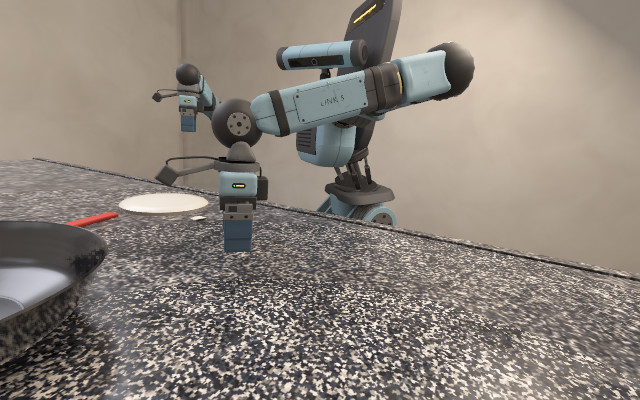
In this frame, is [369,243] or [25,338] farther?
[369,243]

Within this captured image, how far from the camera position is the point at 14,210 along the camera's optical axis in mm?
632

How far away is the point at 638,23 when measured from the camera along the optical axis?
1.555m

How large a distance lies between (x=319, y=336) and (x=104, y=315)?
22.4 cm

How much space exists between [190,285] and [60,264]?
5.74 inches

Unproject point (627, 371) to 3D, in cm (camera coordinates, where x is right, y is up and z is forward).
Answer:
(29.5, -16.5, 28.9)

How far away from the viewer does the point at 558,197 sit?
1.811 meters

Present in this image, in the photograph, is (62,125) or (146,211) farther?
(62,125)

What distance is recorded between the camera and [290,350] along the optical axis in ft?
0.927

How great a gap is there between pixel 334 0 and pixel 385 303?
2459 mm

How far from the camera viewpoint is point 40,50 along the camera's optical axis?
205.0 centimetres

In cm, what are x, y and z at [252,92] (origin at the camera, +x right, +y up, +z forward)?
(-60.0, 95.6, 268.3)

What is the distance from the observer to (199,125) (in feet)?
9.926

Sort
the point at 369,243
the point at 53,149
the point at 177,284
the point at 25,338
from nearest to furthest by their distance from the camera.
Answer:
1. the point at 25,338
2. the point at 177,284
3. the point at 369,243
4. the point at 53,149

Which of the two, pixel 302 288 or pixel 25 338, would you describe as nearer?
pixel 25 338

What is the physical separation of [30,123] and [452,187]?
292.1cm

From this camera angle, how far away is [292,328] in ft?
1.034

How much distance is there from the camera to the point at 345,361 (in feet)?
0.899

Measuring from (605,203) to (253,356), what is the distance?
222.5cm

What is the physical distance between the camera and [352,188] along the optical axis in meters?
1.282

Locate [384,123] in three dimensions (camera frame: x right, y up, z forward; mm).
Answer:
(472, 560, 2206)

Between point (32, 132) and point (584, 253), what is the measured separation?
3.653 metres

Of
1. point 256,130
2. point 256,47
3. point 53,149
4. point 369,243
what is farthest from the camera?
point 256,47
